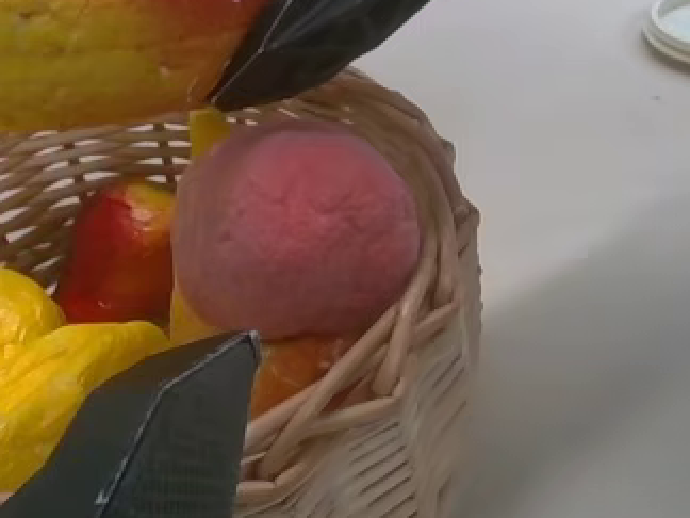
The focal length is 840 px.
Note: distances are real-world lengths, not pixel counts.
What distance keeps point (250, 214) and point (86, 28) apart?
0.052 m

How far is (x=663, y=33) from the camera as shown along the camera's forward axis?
0.463 meters

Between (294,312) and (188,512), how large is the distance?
127 millimetres

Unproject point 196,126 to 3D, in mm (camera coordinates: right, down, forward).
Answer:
(-39, -35, 233)

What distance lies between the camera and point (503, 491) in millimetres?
272

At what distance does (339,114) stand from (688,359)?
6.14 inches

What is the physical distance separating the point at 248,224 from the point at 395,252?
1.38 inches

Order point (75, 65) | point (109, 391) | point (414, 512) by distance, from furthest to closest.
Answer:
point (414, 512) > point (75, 65) > point (109, 391)

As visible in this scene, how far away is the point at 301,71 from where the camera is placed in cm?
19.5

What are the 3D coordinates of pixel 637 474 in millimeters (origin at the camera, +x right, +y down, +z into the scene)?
(97, 72, 268)

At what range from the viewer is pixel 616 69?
1.512 ft

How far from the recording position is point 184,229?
8.61 inches

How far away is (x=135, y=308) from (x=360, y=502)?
5.18 inches

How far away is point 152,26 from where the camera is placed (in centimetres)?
17.7

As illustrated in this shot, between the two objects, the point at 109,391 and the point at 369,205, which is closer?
the point at 109,391

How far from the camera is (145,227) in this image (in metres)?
0.307

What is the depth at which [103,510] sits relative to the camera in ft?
0.211

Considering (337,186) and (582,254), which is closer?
(337,186)

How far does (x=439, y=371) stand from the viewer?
19.7cm

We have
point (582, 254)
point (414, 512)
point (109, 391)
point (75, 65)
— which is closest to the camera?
point (109, 391)

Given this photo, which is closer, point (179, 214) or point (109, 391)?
point (109, 391)

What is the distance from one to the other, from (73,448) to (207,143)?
0.542 feet

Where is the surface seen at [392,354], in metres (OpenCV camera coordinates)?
(0.011, 0.021, 0.186)
